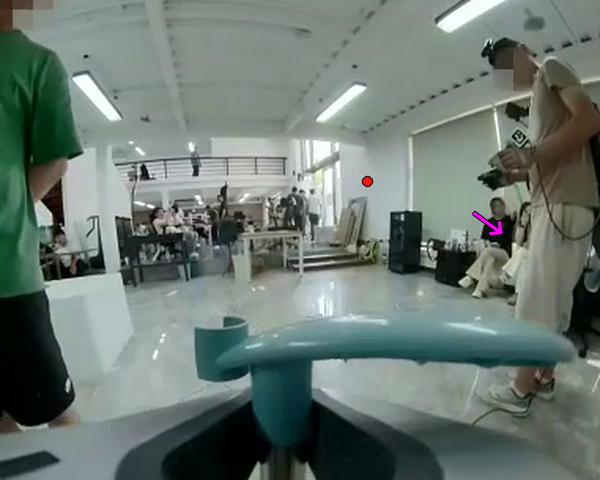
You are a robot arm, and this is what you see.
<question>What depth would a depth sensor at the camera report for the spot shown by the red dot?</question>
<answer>Around 5.53 m</answer>
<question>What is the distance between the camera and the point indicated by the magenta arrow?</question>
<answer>Around 2.64 m</answer>
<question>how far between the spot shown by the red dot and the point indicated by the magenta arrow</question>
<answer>Around 3.29 m</answer>
